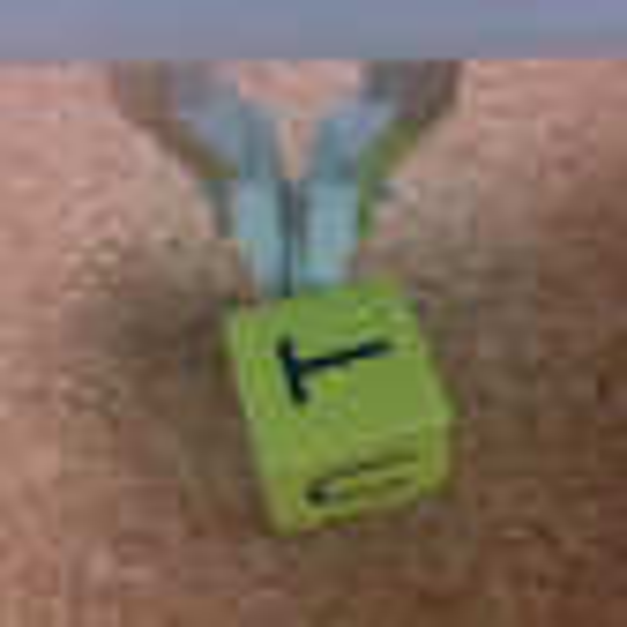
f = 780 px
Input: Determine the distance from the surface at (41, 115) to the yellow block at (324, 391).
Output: about 15.2 centimetres
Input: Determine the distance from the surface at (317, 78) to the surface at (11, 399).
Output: about 12.9 centimetres
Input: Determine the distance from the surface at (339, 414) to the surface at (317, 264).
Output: about 9.3 centimetres
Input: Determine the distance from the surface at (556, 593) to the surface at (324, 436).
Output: about 5.6 centimetres
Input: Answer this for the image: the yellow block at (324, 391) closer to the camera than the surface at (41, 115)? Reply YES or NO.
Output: YES
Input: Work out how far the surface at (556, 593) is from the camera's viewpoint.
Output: about 14.8 centimetres
